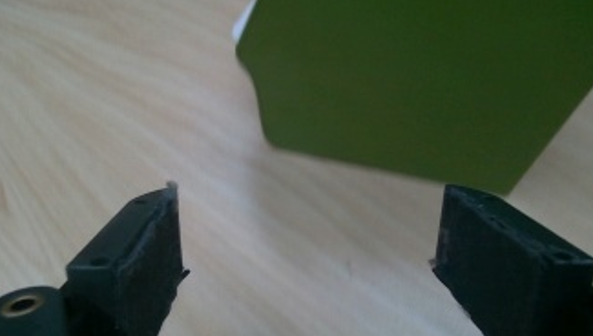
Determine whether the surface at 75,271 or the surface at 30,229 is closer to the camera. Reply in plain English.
Of the surface at 75,271 and the surface at 30,229, nearest the camera position is the surface at 75,271.

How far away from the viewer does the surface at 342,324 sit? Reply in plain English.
By my estimate, the surface at 342,324 is 6.8 inches from the camera.

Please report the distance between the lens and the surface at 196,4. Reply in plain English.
The surface at 196,4 has a depth from the camera of 13.5 inches.

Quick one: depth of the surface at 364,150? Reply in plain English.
Looking through the camera, the surface at 364,150 is about 8.6 inches away.

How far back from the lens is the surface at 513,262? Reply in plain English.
In this image, the depth of the surface at 513,262 is roughly 2.9 inches.

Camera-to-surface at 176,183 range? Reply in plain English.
The camera's distance to the surface at 176,183 comes out to 8.6 inches.

